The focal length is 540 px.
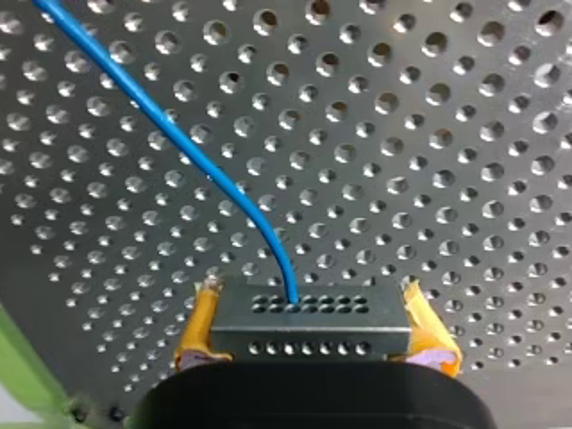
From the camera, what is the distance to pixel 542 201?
9.48 inches

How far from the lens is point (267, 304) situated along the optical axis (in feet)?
0.380

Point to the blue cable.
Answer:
(190, 151)

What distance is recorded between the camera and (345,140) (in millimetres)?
231

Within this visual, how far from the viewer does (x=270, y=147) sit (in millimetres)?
239

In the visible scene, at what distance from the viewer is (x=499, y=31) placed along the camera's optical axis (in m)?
0.198

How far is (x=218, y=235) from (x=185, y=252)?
23mm

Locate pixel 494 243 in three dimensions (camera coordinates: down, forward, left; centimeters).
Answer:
(1.4, 25.7, -10.0)

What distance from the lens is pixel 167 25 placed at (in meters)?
0.211

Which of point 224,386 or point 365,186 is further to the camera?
point 365,186

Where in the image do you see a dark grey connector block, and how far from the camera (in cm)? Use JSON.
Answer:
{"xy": [311, 322], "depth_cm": 10.9}

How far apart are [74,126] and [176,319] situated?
0.126m

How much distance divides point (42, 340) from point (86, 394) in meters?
0.056

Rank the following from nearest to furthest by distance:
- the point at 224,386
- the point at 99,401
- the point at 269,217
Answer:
1. the point at 224,386
2. the point at 269,217
3. the point at 99,401

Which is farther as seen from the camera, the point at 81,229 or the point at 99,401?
the point at 99,401

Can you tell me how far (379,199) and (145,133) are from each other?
0.109 meters

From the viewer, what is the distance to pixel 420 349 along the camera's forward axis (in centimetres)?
11.0

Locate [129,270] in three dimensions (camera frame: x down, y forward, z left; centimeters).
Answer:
(3.1, 29.3, 8.5)

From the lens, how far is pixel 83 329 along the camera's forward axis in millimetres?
329
